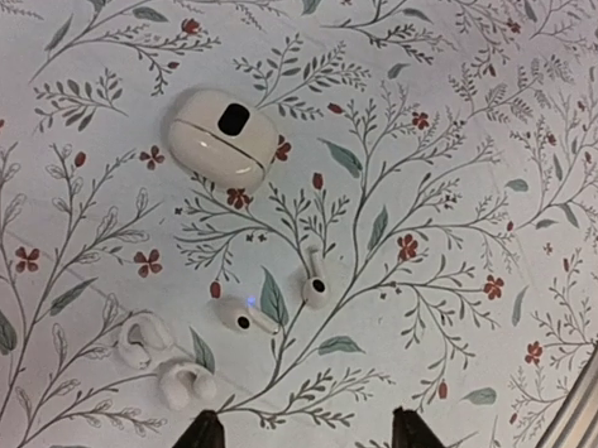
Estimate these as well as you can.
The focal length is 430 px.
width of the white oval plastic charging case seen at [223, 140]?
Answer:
The width of the white oval plastic charging case seen at [223, 140] is 54 mm.
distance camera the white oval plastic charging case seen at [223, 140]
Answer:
Measured from the camera, the white oval plastic charging case seen at [223, 140] is 203 mm away.
